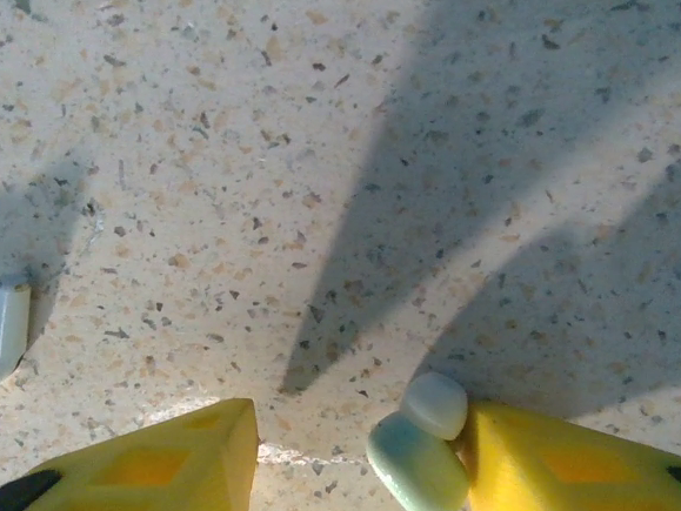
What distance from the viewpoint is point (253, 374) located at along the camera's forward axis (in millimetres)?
97

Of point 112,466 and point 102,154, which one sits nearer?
point 112,466

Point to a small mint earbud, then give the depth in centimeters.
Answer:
[426, 458], 8.3 centimeters

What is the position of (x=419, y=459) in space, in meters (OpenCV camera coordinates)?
(0.014, 0.037, 0.083)

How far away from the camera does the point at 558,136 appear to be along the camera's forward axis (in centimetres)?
7.9

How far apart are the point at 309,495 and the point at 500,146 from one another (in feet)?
0.270

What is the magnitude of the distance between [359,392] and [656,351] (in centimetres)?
5.7

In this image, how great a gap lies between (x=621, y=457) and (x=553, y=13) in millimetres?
71

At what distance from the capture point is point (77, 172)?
0.310 feet

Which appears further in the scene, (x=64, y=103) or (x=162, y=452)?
(x=64, y=103)

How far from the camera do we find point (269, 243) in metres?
0.091

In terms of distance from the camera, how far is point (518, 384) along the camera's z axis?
8.9 cm

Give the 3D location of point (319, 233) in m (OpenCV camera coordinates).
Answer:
(-0.004, -0.004, 0.089)

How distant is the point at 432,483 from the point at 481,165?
0.058 m

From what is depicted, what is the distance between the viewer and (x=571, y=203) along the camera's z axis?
81 millimetres

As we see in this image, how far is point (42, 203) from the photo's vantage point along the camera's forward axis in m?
0.097

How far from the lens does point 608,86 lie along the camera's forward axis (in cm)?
7.7
